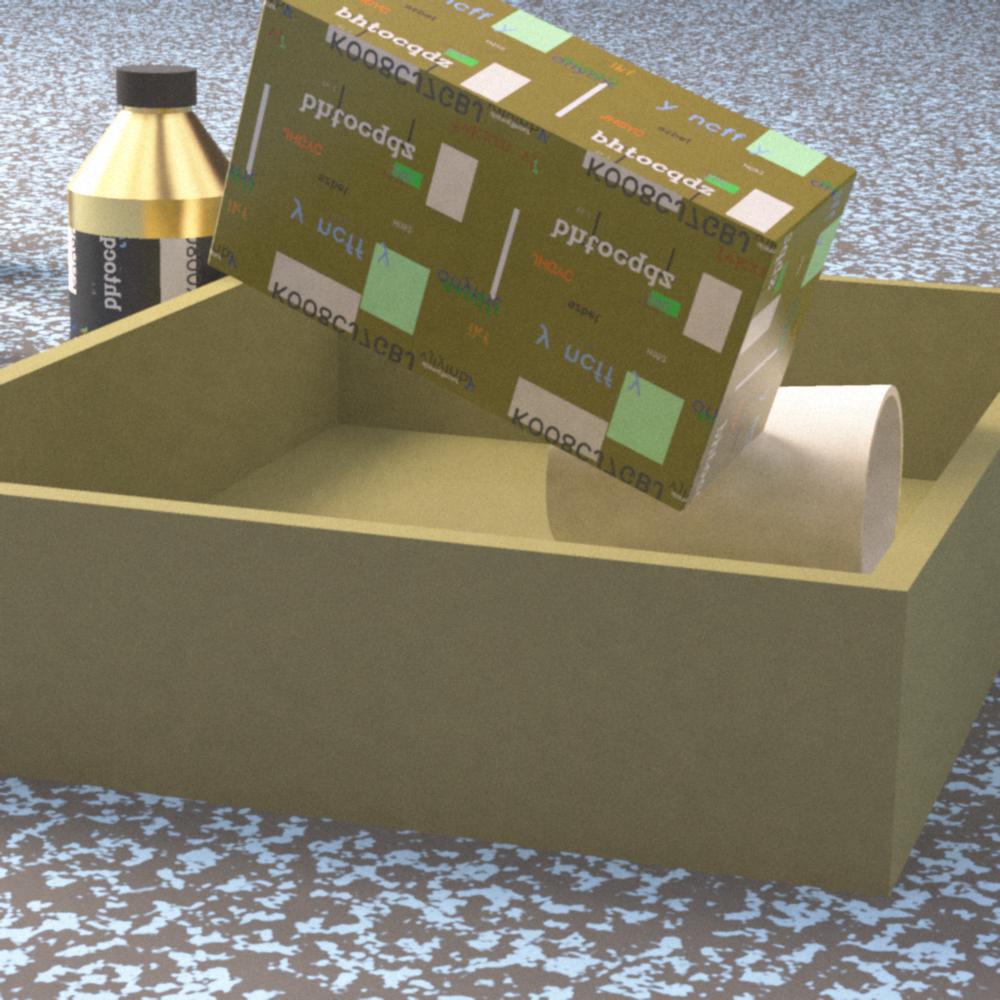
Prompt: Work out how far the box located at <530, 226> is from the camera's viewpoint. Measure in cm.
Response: 78.0 centimetres

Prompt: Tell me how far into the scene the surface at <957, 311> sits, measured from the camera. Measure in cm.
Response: 100.6 centimetres

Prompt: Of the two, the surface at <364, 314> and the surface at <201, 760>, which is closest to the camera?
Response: the surface at <201, 760>

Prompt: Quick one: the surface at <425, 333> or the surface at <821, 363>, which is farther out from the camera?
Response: the surface at <821, 363>

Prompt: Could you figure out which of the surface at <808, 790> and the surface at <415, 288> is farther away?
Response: the surface at <415, 288>

